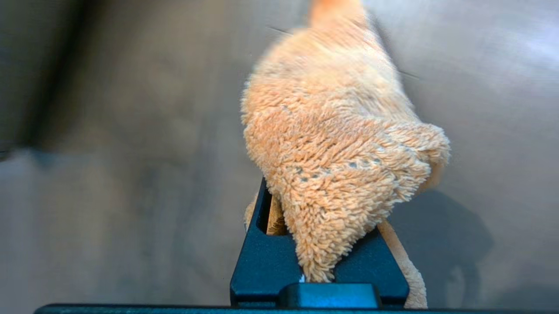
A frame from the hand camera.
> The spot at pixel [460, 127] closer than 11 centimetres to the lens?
nope
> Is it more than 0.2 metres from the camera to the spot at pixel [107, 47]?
yep
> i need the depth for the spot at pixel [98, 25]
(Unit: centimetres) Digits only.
36.1
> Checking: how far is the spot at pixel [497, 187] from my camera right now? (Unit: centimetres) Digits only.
17.0
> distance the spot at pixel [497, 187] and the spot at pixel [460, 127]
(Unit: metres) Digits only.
0.042
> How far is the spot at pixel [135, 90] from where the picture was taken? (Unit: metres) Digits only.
0.344
